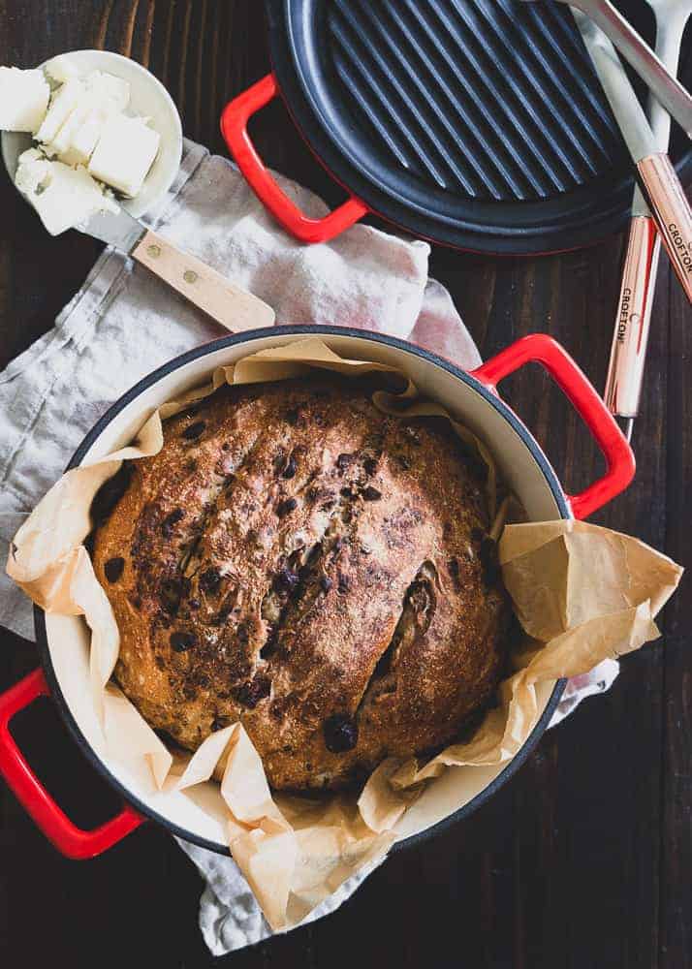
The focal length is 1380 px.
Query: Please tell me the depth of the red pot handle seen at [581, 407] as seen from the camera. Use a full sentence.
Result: The red pot handle seen at [581, 407] is at a depth of 26.3 in.
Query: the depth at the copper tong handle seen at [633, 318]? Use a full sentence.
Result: Relative to the camera, the copper tong handle seen at [633, 318] sits at a depth of 28.6 in.
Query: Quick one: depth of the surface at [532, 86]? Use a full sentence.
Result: From the lens, the surface at [532, 86] is about 29.4 in away.
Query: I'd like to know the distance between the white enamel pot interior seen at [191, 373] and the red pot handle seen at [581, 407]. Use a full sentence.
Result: A straight line from the white enamel pot interior seen at [191, 373] to the red pot handle seen at [581, 407] would be 7.4 in long.
